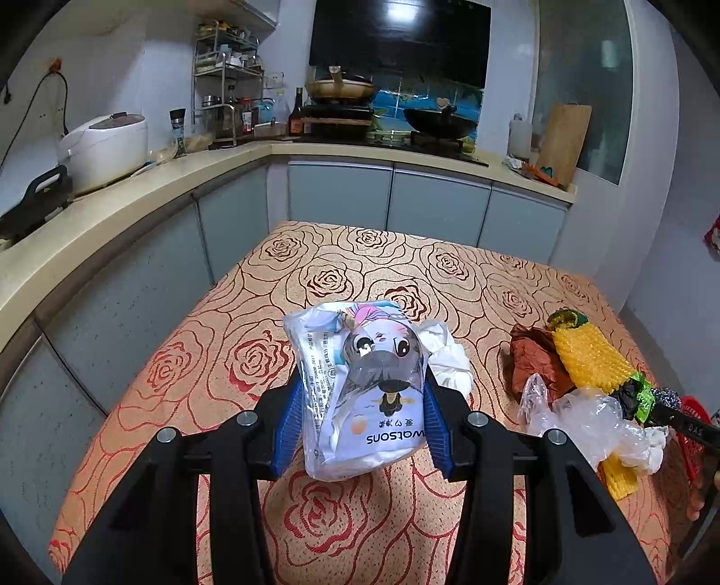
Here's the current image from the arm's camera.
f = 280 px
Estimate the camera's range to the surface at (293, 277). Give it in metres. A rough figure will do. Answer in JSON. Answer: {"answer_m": 0.36}
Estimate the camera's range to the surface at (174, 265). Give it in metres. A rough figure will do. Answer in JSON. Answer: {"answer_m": 0.47}
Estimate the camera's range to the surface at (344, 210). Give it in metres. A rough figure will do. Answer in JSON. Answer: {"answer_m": 0.96}
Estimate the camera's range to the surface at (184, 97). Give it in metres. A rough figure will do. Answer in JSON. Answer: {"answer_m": 0.70}
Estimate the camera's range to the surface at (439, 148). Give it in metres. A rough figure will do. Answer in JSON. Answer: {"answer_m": 1.02}
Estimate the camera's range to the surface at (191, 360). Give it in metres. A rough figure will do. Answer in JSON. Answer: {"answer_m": 0.23}
